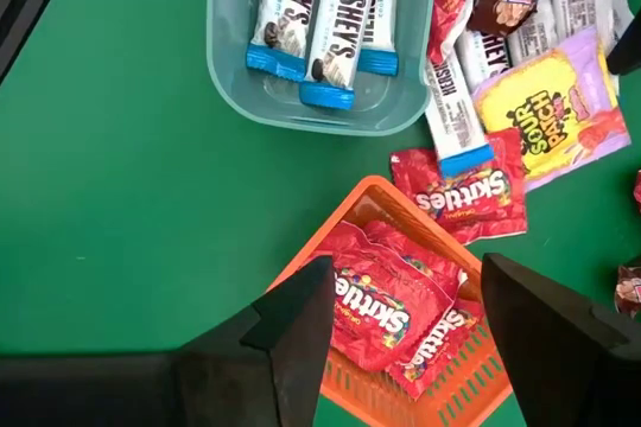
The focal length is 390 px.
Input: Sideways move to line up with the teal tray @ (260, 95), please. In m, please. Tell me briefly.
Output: Around 0.070 m left.
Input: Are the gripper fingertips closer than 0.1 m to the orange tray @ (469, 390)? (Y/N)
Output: N
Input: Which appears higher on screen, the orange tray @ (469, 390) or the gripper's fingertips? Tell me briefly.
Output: The gripper's fingertips are higher in the camera image.
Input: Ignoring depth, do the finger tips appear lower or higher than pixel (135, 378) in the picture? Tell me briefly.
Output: The finger tips are higher in the picture.
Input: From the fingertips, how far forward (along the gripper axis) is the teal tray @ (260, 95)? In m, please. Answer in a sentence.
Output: That'd be 0.127 m.
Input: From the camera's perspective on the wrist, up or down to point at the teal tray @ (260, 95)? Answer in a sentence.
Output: Shift up.
